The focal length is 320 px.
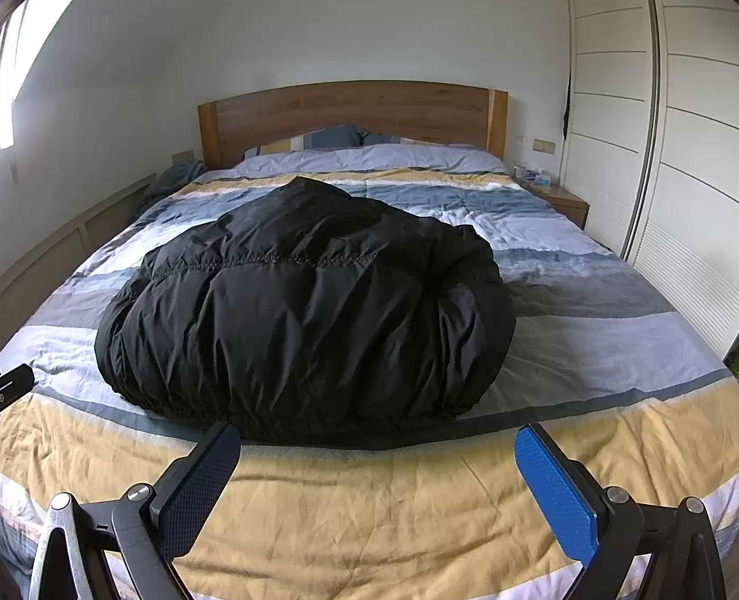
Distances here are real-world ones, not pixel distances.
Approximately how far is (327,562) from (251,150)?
194.2cm

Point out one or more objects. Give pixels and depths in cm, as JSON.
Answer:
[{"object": "nightstand", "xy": [561, 199], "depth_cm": 160.0}]

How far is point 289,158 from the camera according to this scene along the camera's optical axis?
1.513m

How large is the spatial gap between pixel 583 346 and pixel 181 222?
1185 millimetres

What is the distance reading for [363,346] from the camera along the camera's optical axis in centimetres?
27.7

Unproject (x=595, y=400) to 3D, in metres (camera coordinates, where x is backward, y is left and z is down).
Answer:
(-0.335, -0.297, 0.126)

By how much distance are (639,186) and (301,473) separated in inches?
71.99

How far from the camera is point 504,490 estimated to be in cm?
25.6

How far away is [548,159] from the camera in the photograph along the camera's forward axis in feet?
5.960

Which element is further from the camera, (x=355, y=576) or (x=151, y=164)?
(x=151, y=164)

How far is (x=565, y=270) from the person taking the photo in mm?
615

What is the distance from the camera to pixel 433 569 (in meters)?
0.200

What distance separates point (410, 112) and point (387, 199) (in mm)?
983

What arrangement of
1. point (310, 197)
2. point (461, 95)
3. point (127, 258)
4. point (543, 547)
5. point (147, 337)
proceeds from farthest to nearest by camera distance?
point (461, 95), point (127, 258), point (310, 197), point (147, 337), point (543, 547)

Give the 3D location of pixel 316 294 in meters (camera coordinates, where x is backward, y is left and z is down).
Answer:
(-0.295, 0.049, -0.006)

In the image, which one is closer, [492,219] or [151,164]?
[492,219]

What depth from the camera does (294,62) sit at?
1.496 meters

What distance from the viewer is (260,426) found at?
295 mm
